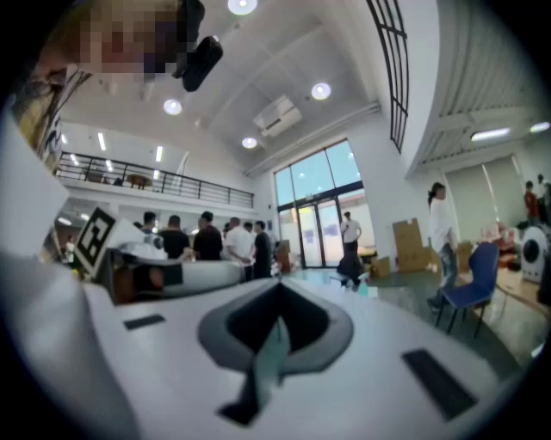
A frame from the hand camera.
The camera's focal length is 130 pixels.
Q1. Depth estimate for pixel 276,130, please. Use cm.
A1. 418 cm.

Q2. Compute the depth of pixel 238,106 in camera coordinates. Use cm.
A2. 379 cm.

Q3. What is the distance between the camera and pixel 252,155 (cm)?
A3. 638 cm.

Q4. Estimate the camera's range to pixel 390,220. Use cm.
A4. 277 cm.

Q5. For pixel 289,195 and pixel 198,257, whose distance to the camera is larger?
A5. Pixel 289,195.

